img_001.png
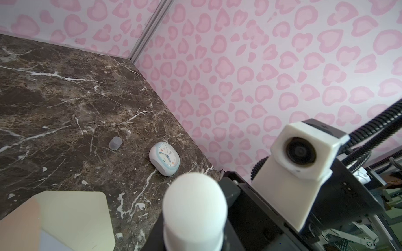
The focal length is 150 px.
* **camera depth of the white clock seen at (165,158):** 44.4 cm
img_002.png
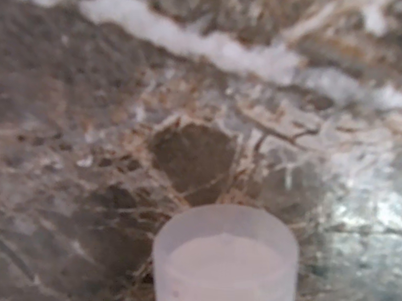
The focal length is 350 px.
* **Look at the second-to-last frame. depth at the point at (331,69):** 57.5 cm
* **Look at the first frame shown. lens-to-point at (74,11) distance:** 43.6 cm
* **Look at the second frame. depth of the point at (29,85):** 6.8 cm
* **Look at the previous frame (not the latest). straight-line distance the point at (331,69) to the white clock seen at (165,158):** 66.4 cm
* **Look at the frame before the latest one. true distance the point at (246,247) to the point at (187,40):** 73.6 cm
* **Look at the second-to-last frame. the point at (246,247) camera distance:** 13.8 cm
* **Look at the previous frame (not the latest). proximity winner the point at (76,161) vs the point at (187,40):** The point at (76,161)
